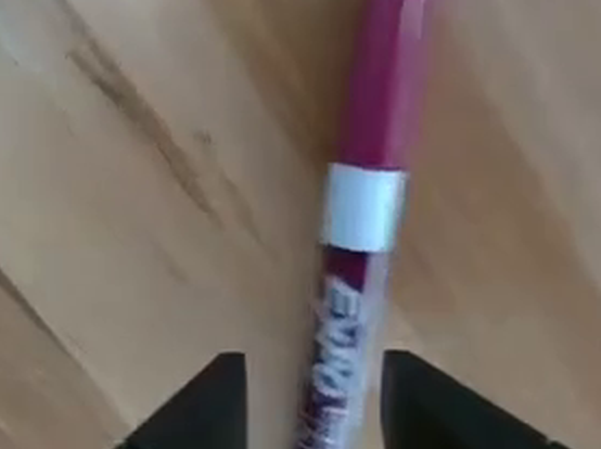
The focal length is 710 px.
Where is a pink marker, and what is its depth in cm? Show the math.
Pixel: (363, 174)
Endpoints: (324, 236), (390, 248)
Span in pixels = sqrt((390 - 324)^2 + (248 - 236)^2) = 67 px
Physical span: about 1.1 cm
Distance = focal length * physical span / span in pixels = 710 * 1.1 / 67 = 11.7 cm
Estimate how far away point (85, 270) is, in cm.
12.8
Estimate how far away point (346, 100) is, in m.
0.114
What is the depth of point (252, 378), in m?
0.135
